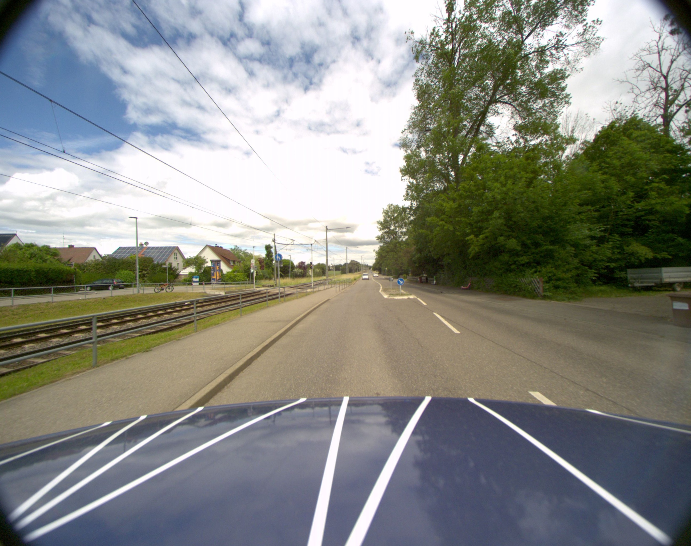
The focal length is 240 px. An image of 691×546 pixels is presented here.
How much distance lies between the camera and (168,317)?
13327mm

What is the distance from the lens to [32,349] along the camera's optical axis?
309 inches

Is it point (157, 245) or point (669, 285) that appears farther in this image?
point (157, 245)

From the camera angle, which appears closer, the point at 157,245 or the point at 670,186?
the point at 670,186

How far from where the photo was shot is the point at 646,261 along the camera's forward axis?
54.0 ft

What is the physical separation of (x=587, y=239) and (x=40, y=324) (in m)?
31.6

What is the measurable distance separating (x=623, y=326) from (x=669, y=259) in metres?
17.3

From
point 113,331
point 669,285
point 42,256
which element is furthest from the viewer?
point 42,256

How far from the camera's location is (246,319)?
898 cm

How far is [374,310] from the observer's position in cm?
1048

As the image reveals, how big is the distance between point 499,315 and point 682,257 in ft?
66.2

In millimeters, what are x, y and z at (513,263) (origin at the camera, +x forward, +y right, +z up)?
(14547, 9964, 728)

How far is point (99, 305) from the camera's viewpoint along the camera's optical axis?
51.9 ft

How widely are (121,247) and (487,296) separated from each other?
260 ft

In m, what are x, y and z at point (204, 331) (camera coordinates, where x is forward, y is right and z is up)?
(7.25, -4.26, -1.66)

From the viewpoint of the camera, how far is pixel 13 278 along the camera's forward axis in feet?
59.4

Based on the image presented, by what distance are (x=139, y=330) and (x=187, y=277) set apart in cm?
3148

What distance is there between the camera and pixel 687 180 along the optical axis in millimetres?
15579

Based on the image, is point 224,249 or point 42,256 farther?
point 224,249

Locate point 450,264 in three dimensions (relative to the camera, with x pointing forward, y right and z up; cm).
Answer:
(2453, 1051, 119)

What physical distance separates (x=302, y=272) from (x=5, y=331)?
223 feet

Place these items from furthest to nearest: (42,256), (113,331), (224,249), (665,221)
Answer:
(224,249) → (42,256) → (665,221) → (113,331)

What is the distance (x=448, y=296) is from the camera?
16.9m
